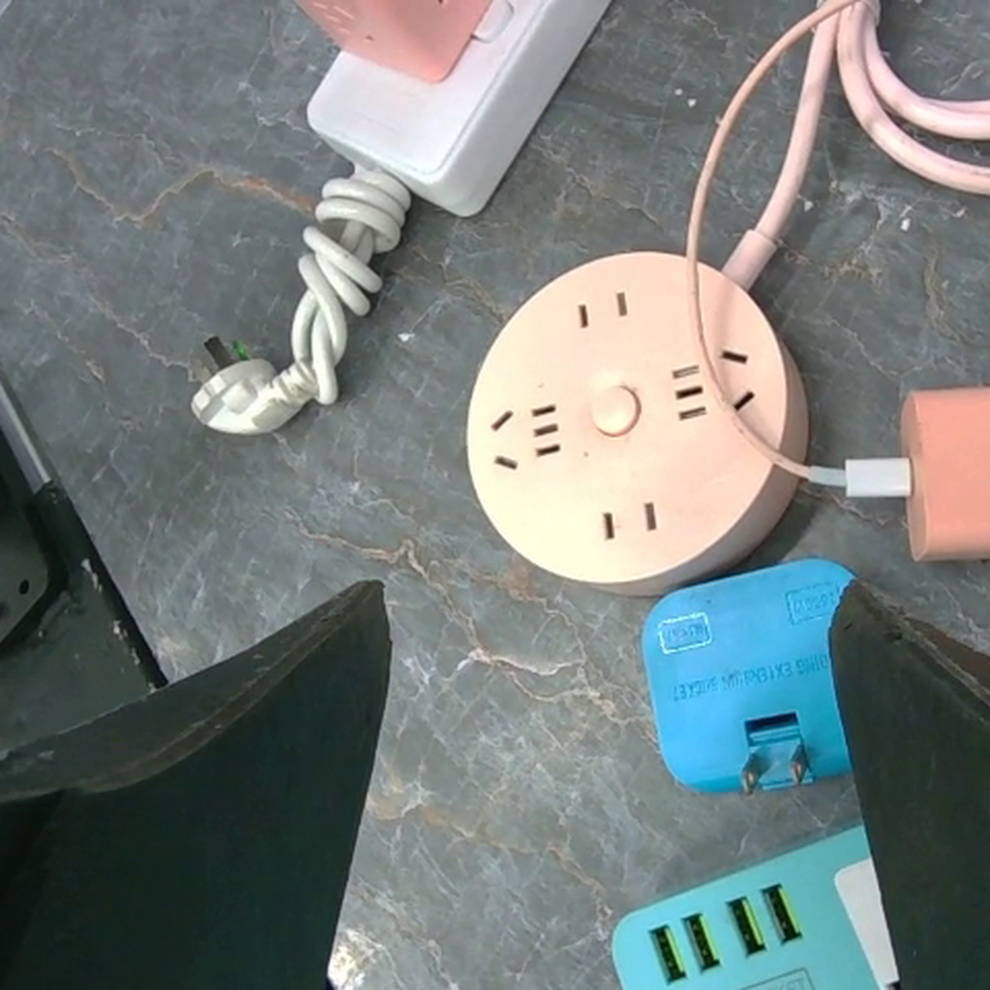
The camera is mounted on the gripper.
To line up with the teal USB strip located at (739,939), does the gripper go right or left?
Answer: right
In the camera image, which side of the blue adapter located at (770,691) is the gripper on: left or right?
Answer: left
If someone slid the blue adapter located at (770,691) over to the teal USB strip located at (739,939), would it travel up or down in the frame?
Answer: down
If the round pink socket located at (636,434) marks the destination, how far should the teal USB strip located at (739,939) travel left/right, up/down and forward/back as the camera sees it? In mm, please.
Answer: left by 24; up by 125; forward by 41
